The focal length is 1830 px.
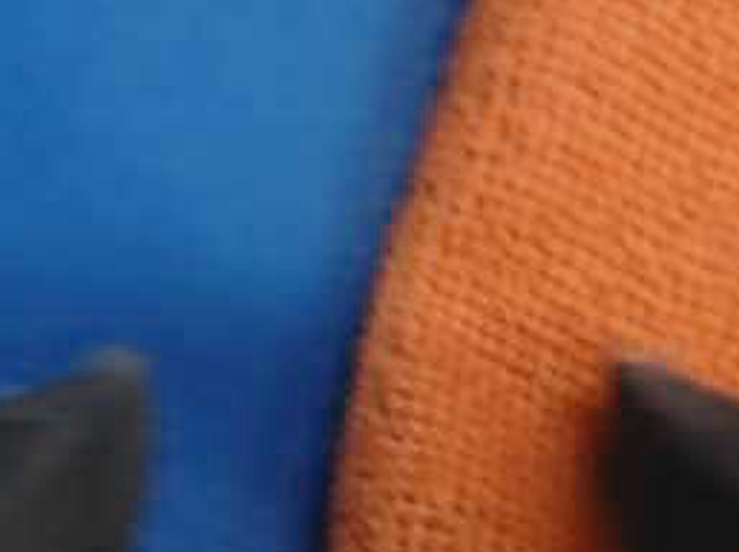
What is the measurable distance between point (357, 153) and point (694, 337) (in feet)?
0.111

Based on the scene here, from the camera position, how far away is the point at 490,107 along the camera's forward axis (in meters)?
0.157

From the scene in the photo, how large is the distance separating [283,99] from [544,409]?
0.118ft

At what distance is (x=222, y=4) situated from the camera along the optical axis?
6.42 inches

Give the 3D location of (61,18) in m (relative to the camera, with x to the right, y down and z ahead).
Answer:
(-0.027, -0.023, 0.161)

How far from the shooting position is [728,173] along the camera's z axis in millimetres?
157

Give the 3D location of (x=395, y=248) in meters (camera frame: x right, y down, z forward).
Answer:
(0.002, -0.002, 0.157)

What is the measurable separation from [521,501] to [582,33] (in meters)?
0.040

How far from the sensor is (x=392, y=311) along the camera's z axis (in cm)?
15.3

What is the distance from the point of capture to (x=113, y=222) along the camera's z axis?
0.518 ft

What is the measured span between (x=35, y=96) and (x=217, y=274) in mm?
22

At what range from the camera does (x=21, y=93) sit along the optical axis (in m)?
0.159

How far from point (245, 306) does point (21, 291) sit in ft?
0.063

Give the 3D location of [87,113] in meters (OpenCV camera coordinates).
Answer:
(-0.025, -0.014, 0.160)

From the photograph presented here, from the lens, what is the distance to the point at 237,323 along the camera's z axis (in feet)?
0.518

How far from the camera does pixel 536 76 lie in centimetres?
15.7

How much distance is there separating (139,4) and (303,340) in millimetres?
33

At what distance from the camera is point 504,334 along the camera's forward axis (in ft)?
0.492
